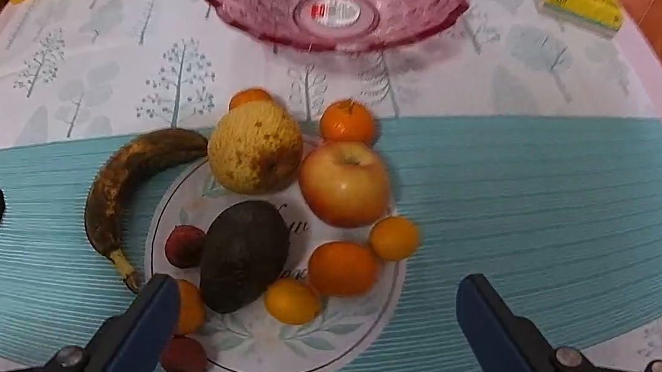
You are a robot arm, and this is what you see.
[request] Leave the leftmost of the two items and take the other. Which one gets taken, the apple or the browned banana?
[reply] The apple.
[request] If someone said the apple is to the right of the browned banana in this photo, would they be right?
[reply] Yes.
